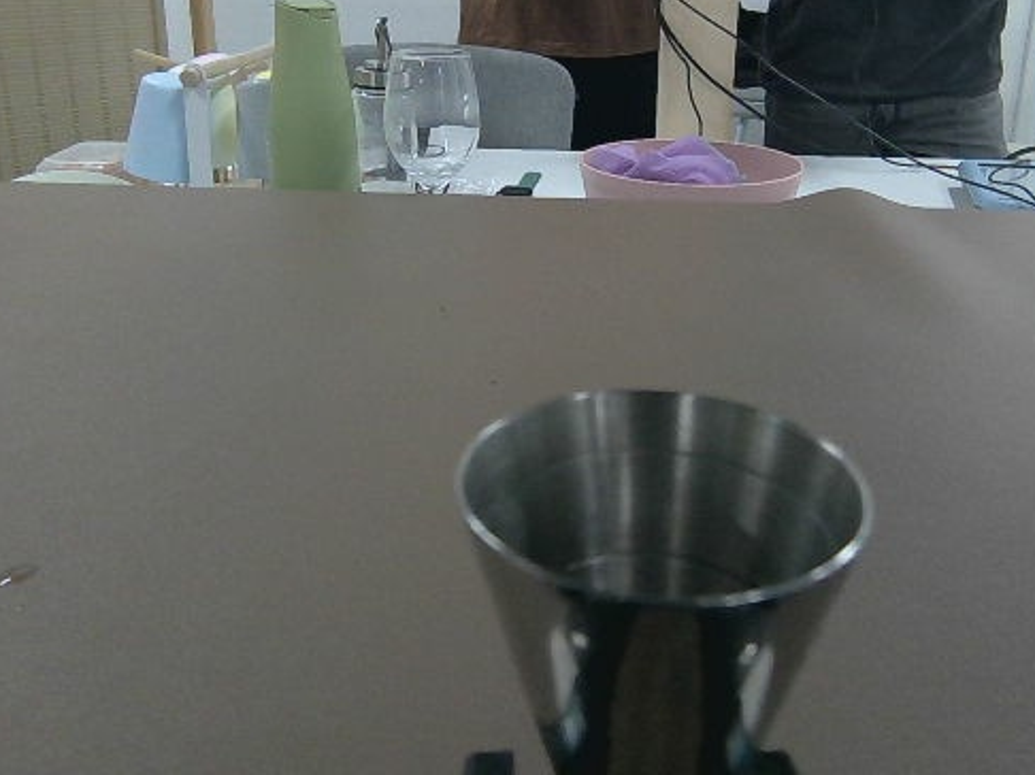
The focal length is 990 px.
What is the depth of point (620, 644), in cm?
10.1
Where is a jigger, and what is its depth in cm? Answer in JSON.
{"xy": [667, 539], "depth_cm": 13.8}
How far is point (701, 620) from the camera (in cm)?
9.8
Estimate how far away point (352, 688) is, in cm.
24.3
